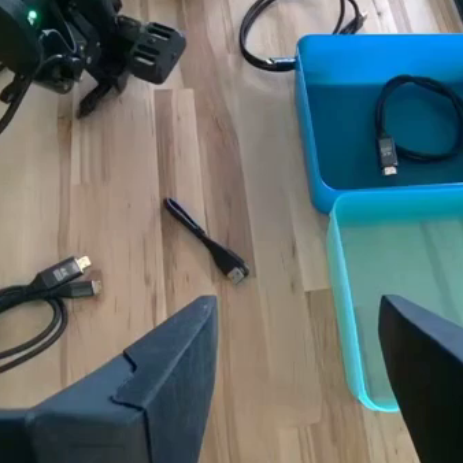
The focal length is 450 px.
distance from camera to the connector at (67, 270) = 0.405 m.
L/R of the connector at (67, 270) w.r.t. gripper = Left.
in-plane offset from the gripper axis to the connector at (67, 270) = Left by 0.190 m; down by 0.116 m.
